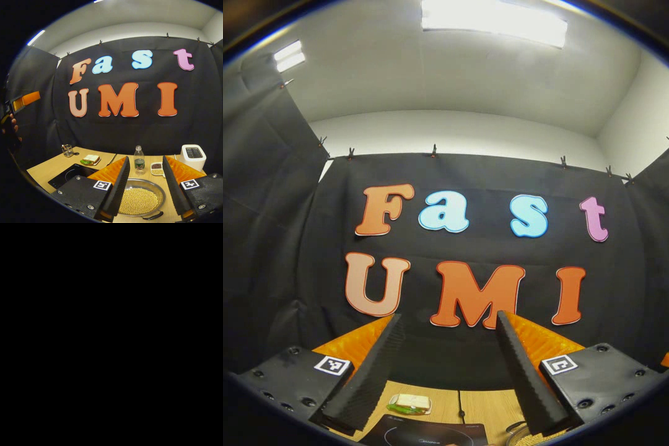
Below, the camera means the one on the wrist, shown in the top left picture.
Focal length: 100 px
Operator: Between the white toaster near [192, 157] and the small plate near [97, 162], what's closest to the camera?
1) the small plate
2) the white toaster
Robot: 2) the white toaster
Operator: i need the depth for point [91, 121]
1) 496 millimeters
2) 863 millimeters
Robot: 2) 863 millimeters
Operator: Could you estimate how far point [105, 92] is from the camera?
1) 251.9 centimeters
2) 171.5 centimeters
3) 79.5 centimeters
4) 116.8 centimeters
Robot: 3) 79.5 centimeters
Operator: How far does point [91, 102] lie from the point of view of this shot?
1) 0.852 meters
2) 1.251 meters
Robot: 1) 0.852 meters
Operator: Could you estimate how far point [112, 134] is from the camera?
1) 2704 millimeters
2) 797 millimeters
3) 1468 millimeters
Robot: 2) 797 millimeters
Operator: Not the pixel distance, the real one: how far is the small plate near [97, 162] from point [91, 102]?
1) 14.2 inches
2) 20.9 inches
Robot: 2) 20.9 inches
